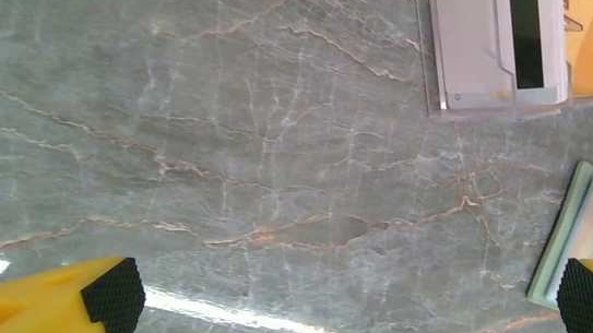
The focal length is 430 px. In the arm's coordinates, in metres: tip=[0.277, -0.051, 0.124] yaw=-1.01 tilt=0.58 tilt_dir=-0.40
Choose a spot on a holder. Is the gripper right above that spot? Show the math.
Holder: pixel (555, 238)
Where the gripper would land: (230, 166)
Gap right in the picture ≈ 0.216 m
Gap up in the picture ≈ -0.077 m
Picture right, in the arm's axes = (cos(yaw), sin(yaw)) = (cos(-1.01), sin(-1.01)) = (0.532, -0.847)
Picture up, in the arm's axes = (-sin(yaw), cos(yaw)) = (0.847, 0.532)
Move = gap right · picture right + gap up · picture up = 0.216 · (0.532, -0.847) + (-0.077) · (0.847, 0.532) = (0.050, -0.224) m
Target = tip + move = (0.277, -0.051) + (0.050, -0.224) = (0.327, -0.275) m
Distance to move = √(0.050² + (-0.224)²) = 0.230 m
Lined up (within 0.02 m)? 0.230 ≥ 0.02, so no
